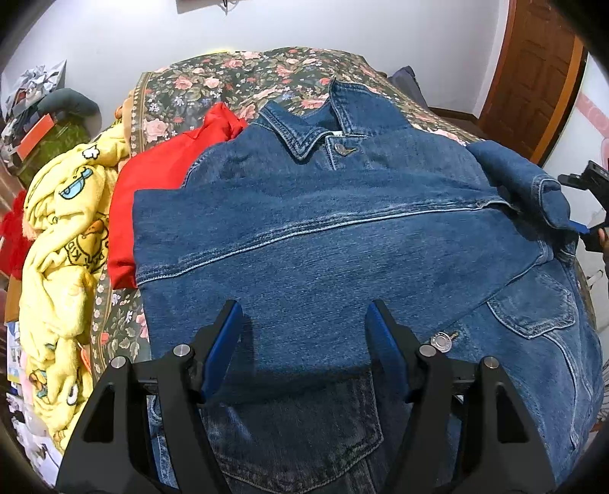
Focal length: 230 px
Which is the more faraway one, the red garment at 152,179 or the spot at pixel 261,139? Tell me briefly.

Farther: the red garment at 152,179

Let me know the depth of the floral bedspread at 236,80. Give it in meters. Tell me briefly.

Its depth is about 0.453 m.

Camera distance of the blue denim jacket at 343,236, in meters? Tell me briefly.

It's about 0.162 m away.

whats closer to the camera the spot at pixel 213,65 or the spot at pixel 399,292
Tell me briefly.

The spot at pixel 399,292 is closest.

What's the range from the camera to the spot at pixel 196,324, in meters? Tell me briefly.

I'd say 0.139 m.

